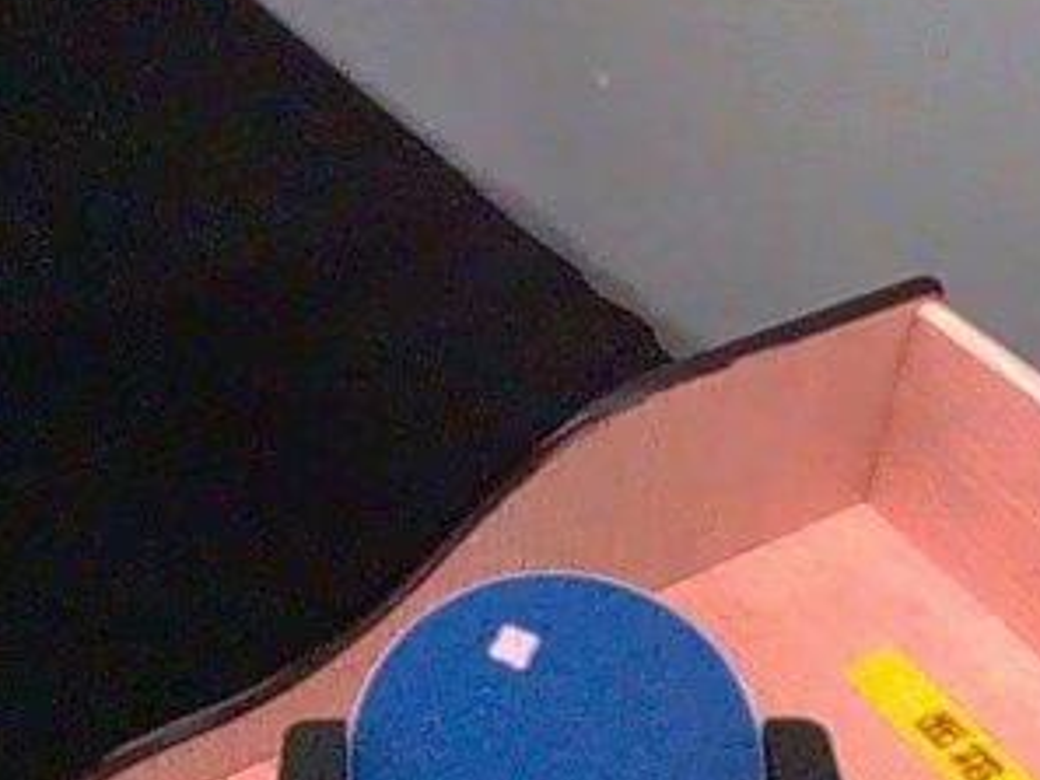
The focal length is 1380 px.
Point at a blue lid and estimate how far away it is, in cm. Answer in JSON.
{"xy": [558, 764], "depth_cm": 15.2}
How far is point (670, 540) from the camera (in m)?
0.274
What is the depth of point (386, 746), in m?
0.153
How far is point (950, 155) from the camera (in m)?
0.358
